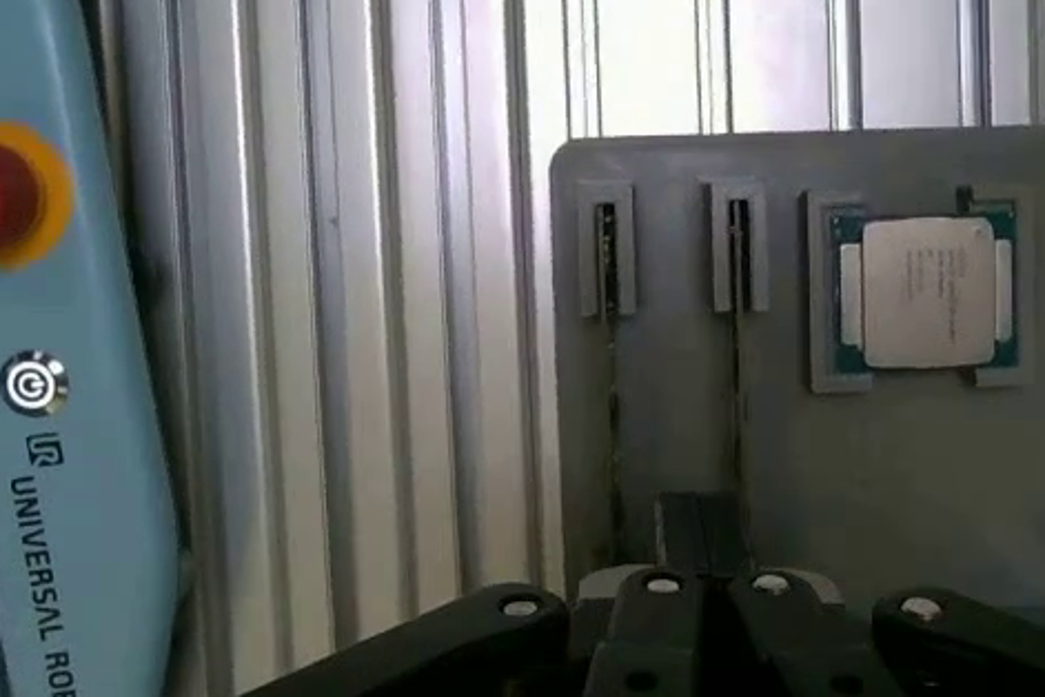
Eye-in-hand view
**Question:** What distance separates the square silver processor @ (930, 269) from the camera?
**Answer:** 0.245 meters

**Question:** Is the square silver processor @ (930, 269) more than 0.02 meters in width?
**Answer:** Yes

